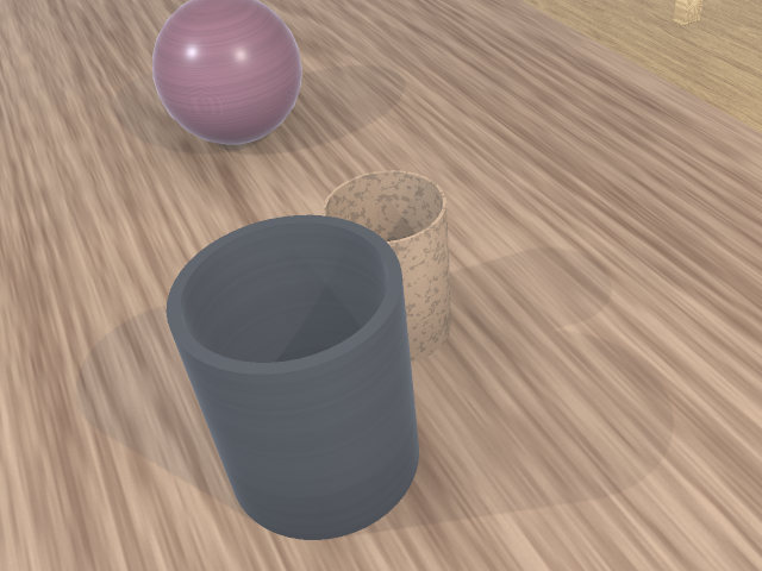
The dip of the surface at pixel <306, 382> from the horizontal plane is 90°.
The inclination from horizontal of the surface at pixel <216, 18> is 24°.
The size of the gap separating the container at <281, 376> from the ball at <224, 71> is 13.7 cm.
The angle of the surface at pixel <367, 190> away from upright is 0°.
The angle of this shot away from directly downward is 49°.
